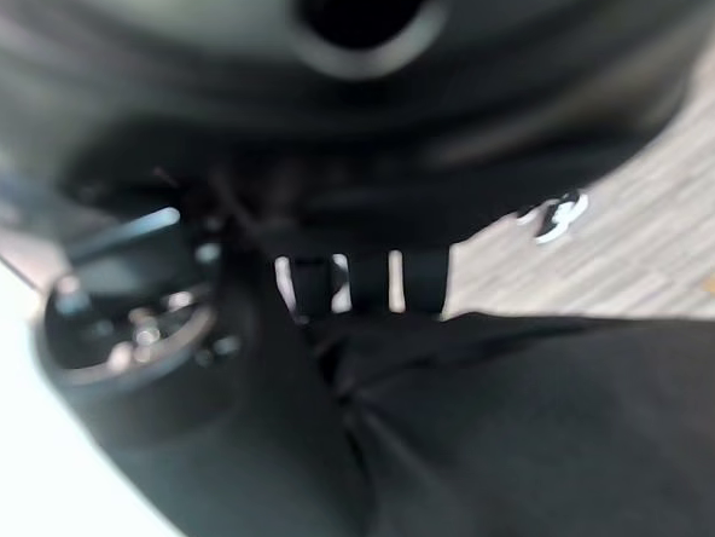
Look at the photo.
Input: Please tell me the depth of the spot at (271, 283) as seen from the camera. Use cm.
Output: 6.9
Input: Let me know the depth of the spot at (458, 368). Use cm.
Output: 10.0
Input: Find the depth of the spot at (390, 492). Use cm.
Output: 8.0
Input: Is the spot at (368, 238) more than 3 centimeters from where the picture was taken? (yes/no)
Output: Yes
Input: Is the separation between the spot at (401, 436) and the camera under 5 centimeters? (yes/no)
Output: No
